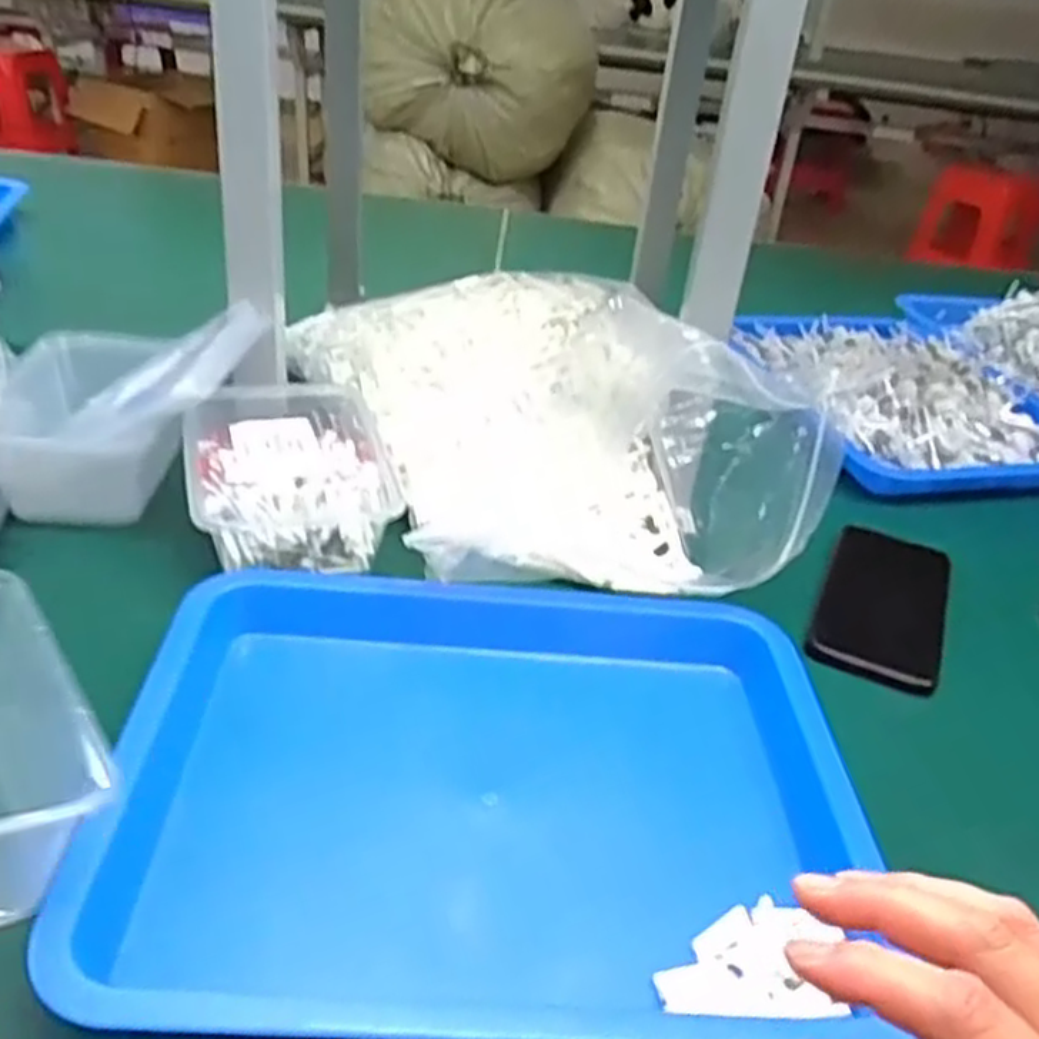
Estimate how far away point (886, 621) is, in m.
0.627
